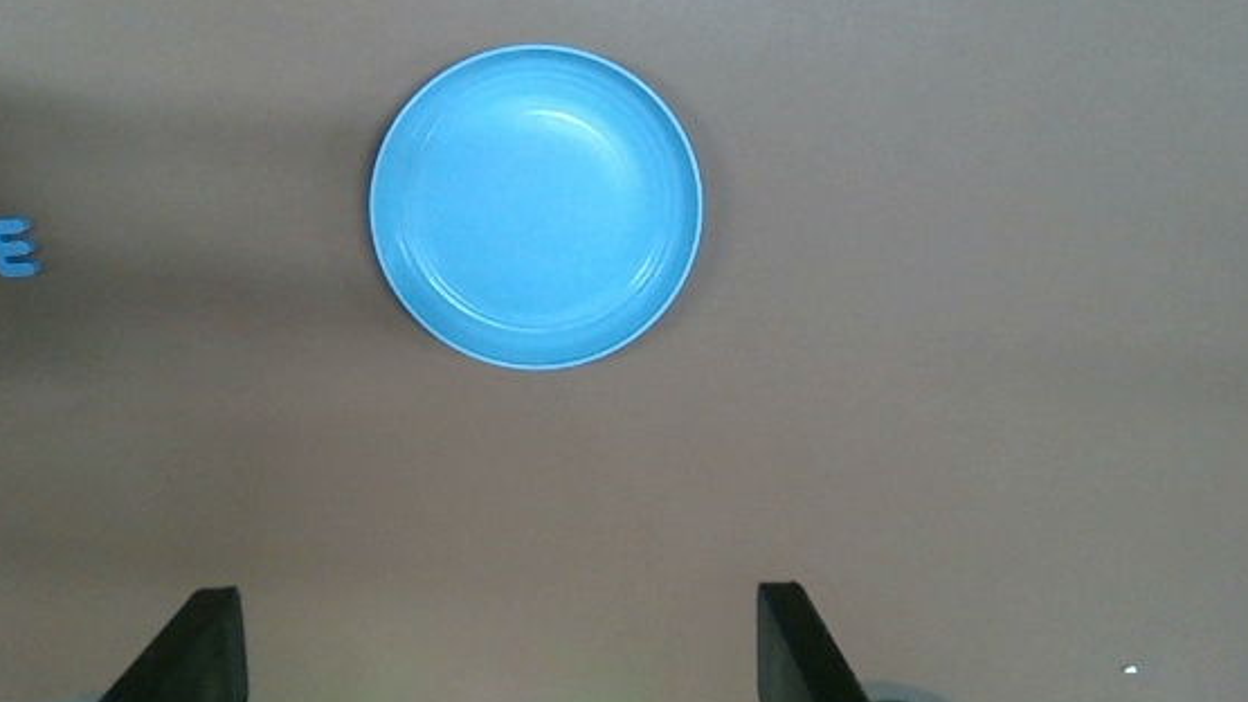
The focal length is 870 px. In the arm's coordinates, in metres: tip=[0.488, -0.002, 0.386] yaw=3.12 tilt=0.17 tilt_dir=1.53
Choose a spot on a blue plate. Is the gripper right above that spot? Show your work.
Blue plate: pixel (538, 176)
Going straight down, the gripper lands at: (537, 203)
Error right in the picture: about 0.001 m
Error up in the picture: about 0.016 m
Picture right, in the arm's axes = (cos(yaw), sin(yaw)) = (cos(3.12), sin(3.12)) = (-1.000, 0.022)
Picture up, in the arm's axes = (-sin(yaw), cos(yaw)) = (-0.022, -1.000)
Move = error right * picture right + error up * picture up = 0.001 * (-1.000, 0.022) + 0.016 * (-0.022, -1.000) = (-0.001, -0.016) m
New position = tip + move = (0.488, -0.002) + (-0.001, -0.016) = (0.487, -0.018) m
Distance to move = sqrt((-0.001)^2 + (-0.016)^2) = 0.016 m
Lined up (within 0.02 m)? 0.016 < 0.02, so yes
